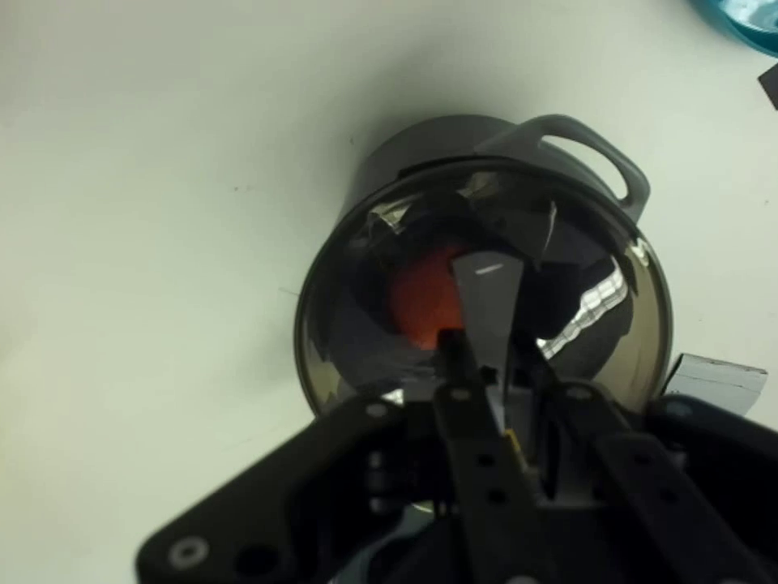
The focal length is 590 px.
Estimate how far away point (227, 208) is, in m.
0.29
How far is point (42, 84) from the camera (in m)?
0.27
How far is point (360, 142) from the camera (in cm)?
27.8
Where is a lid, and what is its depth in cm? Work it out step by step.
Pixel: (478, 209)
Opposite edges: (304, 286), (664, 282)
Apparent span = sqrt((664 - 304)^2 + (286 - 282)^2) = 360 px
Real span ≈ 11.0 cm
Distance = focal length * real span / apparent span = 590 * 11.0 / 360 = 18.0 cm
